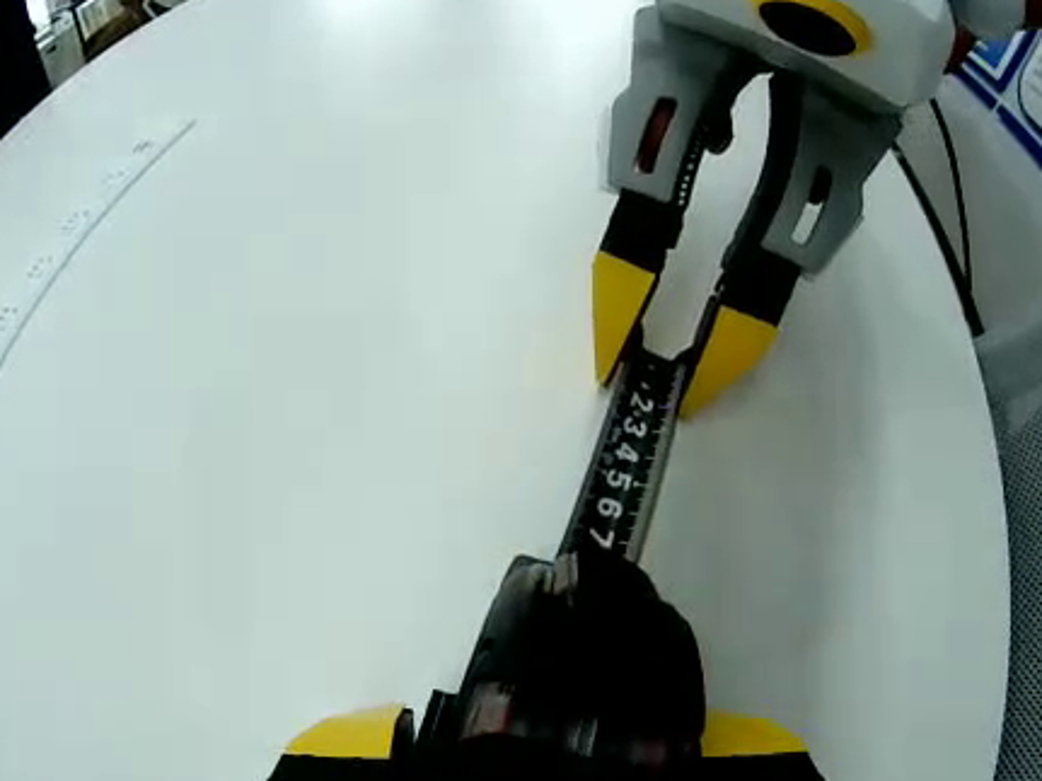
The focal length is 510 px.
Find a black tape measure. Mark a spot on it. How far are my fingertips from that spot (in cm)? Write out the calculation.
Where the fingertips would meet: at (579, 702), depth ≈ 11.6 cm
Black tape measure: at (622, 487), depth ≈ 17.2 cm
Ahead = object depth - fingertip depth = 17.2 - 11.6 = 5.6 cm
Right of the fingertips ≈ 1.6 cm
Down from the fingertips ≈ -5.0 cm
Distance = √(ahead² + right² + down²) = √(5.6² + 1.6² + (-5.0)²) = 7.7 cm
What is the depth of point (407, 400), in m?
0.19
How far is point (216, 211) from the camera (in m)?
0.22
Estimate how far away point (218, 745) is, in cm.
12.9
